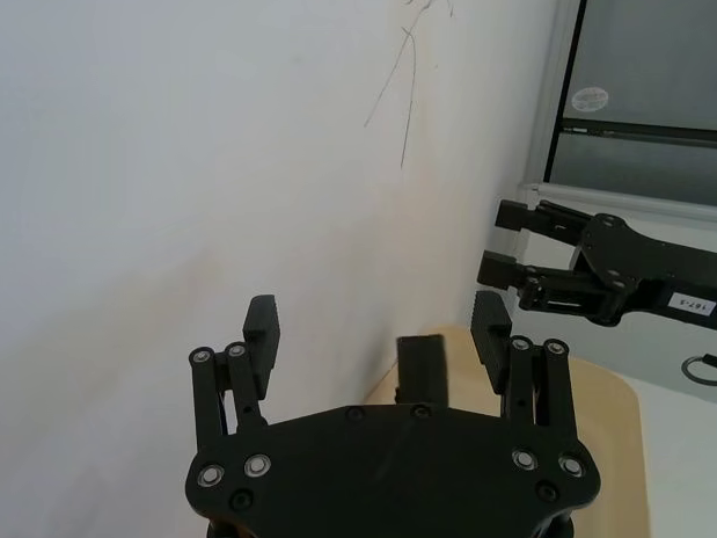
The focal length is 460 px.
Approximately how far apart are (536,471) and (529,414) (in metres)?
0.026

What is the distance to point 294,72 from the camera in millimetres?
278

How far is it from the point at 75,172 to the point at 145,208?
3.6cm

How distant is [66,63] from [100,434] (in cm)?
15.4

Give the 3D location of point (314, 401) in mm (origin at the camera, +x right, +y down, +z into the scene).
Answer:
(-39, 117, 402)

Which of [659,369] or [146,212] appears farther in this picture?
[659,369]

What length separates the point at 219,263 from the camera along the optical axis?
25.7 centimetres

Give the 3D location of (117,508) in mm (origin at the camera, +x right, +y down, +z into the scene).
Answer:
(-117, 116, 220)

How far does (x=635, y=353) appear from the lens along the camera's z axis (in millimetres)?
1017

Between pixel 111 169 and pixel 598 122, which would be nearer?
pixel 111 169

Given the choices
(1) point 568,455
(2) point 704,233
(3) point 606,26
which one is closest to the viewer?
(1) point 568,455

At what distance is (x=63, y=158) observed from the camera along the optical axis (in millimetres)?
168

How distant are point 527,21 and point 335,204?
64.7 centimetres

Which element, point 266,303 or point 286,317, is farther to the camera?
point 286,317

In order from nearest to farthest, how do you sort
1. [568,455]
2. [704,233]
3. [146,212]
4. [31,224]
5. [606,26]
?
[568,455] → [31,224] → [146,212] → [704,233] → [606,26]

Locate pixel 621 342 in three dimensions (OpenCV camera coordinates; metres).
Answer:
(0.601, 0.168, 1.029)

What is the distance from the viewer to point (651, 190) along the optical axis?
1211mm

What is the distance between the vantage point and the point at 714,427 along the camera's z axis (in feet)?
2.753

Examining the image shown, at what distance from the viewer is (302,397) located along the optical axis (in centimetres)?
38.0

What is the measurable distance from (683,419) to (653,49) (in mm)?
899

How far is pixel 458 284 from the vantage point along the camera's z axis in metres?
0.791

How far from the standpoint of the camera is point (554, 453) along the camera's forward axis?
107 millimetres

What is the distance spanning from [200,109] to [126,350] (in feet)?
0.391
